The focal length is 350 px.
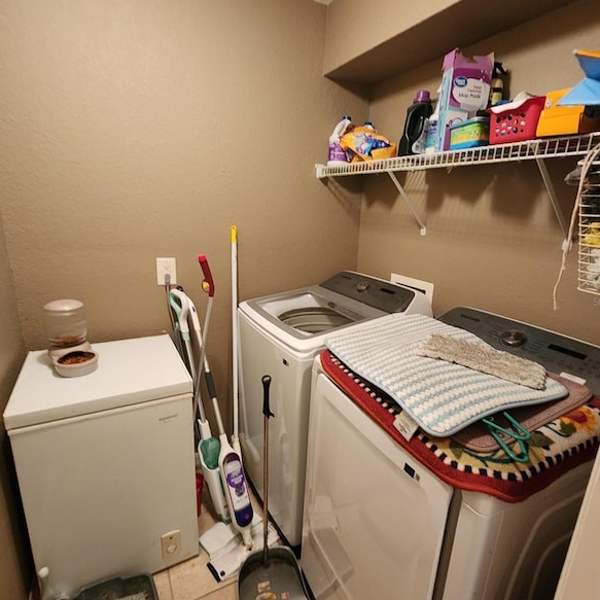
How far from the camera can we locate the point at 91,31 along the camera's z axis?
131 centimetres

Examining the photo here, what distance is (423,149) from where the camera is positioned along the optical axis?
1.34m

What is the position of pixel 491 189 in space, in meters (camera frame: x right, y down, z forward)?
(0.73, -0.42, 1.33)

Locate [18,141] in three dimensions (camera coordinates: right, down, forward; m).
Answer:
(-1.01, -0.57, 1.30)

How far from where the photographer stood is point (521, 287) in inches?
49.4

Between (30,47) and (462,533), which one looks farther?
(30,47)

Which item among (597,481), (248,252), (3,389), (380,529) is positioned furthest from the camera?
(248,252)

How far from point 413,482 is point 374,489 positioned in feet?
0.54

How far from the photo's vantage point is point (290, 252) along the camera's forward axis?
190 cm

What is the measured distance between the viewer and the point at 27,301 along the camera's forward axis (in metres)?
1.43

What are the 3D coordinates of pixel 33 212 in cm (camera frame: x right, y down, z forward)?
(-101, -33, 137)

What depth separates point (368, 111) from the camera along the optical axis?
6.31 feet

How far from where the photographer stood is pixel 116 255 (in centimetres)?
153

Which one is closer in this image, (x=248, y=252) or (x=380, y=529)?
(x=380, y=529)

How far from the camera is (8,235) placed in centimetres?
135

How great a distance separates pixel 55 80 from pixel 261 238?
3.21ft

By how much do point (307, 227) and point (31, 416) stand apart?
1.40 metres

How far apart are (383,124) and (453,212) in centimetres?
68

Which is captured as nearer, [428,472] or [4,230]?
[428,472]

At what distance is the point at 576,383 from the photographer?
0.92 metres

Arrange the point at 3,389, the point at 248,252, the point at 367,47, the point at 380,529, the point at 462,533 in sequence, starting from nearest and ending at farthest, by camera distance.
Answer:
1. the point at 462,533
2. the point at 380,529
3. the point at 3,389
4. the point at 367,47
5. the point at 248,252

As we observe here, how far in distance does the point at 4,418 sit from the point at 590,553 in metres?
1.37

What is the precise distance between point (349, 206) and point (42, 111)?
1.40 m
